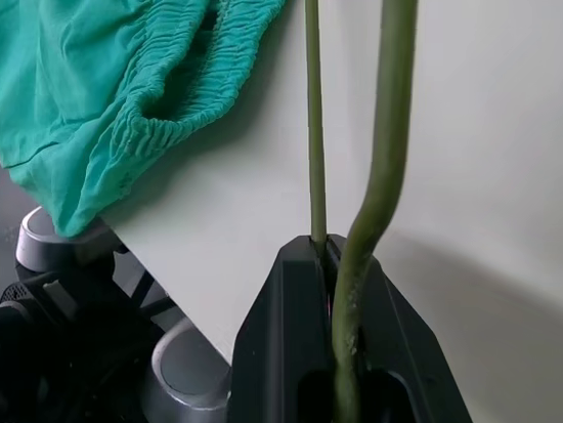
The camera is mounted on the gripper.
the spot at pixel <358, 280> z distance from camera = 6.5 centimeters
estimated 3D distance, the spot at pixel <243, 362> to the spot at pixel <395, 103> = 4.3 centimeters
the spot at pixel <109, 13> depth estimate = 15.5 centimeters
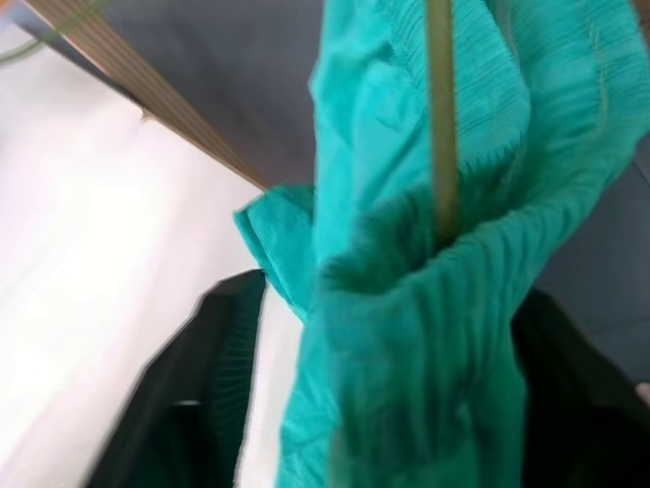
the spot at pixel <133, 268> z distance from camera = 35.5 centimeters
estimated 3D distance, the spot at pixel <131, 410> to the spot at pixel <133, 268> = 32.2 centimeters
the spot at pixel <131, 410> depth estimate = 6.4 centimeters
